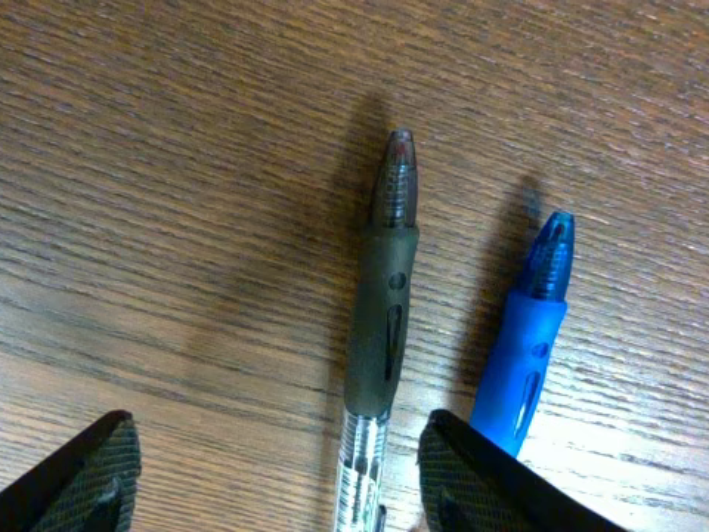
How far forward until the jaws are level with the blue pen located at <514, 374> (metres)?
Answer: 0.008
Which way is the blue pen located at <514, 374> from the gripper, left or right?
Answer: right
